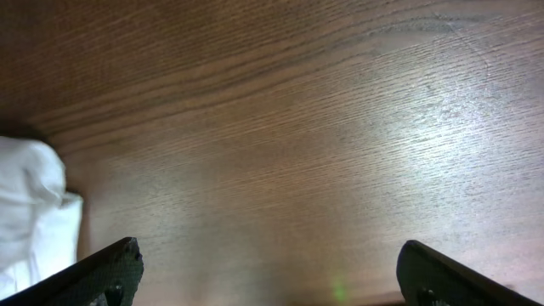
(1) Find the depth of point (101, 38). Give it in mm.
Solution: 174mm
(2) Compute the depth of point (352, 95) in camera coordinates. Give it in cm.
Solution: 18.8cm
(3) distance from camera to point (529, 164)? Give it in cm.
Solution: 21.4cm
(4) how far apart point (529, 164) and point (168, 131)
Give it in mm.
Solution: 281mm
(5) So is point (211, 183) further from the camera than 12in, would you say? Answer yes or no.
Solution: No
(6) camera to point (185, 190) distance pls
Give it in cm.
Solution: 24.2cm
